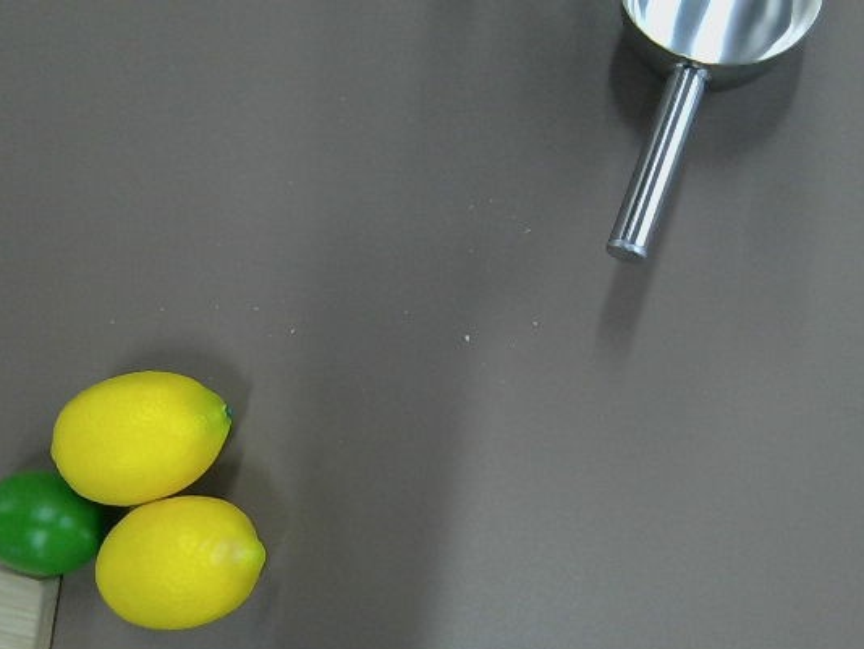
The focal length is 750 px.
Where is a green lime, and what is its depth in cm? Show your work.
Location: (34, 521)
Edge pixels: (8, 566), (66, 486)
Size in the image = sqrt((66 - 8)^2 + (566 - 486)^2) = 99 px
Actual size: about 5.0 cm
Distance from the camera = focal length * actual size / size in the image = 750 * 5.0 / 99 = 37.9 cm
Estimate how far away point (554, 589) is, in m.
0.396
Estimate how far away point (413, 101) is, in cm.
40.9
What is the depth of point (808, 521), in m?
0.382
